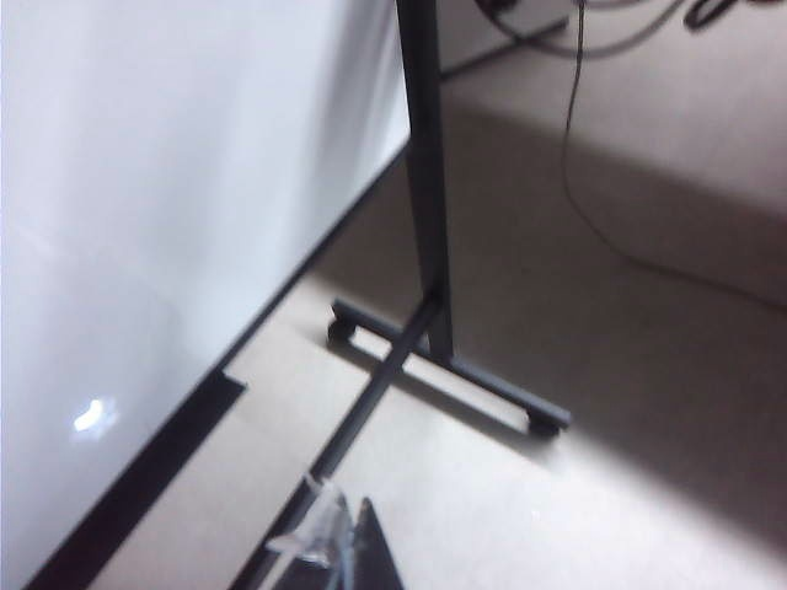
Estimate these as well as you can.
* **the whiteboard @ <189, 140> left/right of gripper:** Left.
